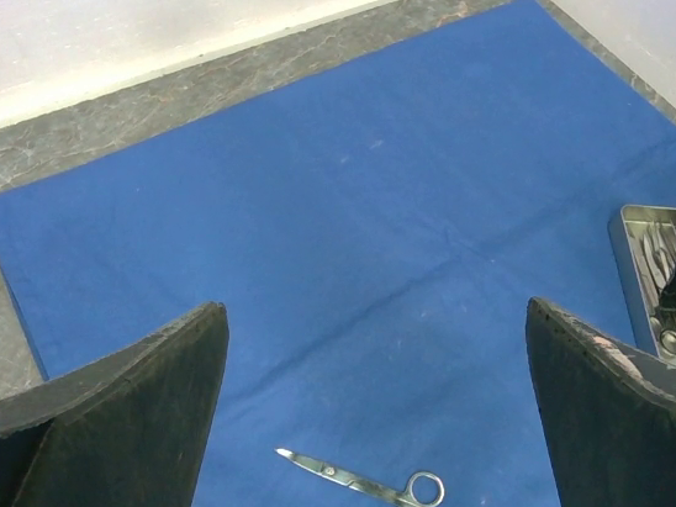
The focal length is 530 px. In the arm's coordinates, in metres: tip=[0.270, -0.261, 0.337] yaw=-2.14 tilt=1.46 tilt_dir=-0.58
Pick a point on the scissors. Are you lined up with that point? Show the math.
Scissors: pixel (401, 497)
Where the gripper would land, going straight down: (336, 489)
Error right in the picture ≈ 0.051 m
Error up in the picture ≈ -0.005 m
Picture right, in the arm's axes = (cos(yaw), sin(yaw)) = (cos(-2.14), sin(-2.14)) = (-0.539, -0.842)
Picture up, in the arm's axes = (-sin(yaw), cos(yaw)) = (0.842, -0.539)
Move = error right × picture right + error up × picture up = 0.051 × (-0.539, -0.842) + (-0.005) × (0.842, -0.539) = (-0.032, -0.040) m
Goal = tip + move = (0.270, -0.261) + (-0.032, -0.040) = (0.238, -0.301) m
Distance to move = √((-0.032)² + (-0.040)²) = 0.051 m
Lined up (within 0.02 m)? 0.051 ≥ 0.02, so no
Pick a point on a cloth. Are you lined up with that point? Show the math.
Cloth: pixel (390, 200)
Where the gripper would land, going straight down: (336, 489)
Error right in the picture ≈ 0.045 m
Error up in the picture ≈ 0.278 m
Picture right, in the arm's axes = (cos(yaw), sin(yaw)) = (cos(-2.14), sin(-2.14)) = (-0.539, -0.842)
Picture up, in the arm's axes = (-sin(yaw), cos(yaw)) = (0.842, -0.539)
Move = error right × picture right + error up × picture up = 0.045 × (-0.539, -0.842) + 0.278 × (0.842, -0.539) = (0.210, -0.188) m
Goal = tip + move = (0.270, -0.261) + (0.210, -0.188) = (0.480, -0.449) m
Distance to move = √(0.210² + (-0.188)²) = 0.282 m
Lined up (within 0.02 m)? 0.282 ≥ 0.02, so no
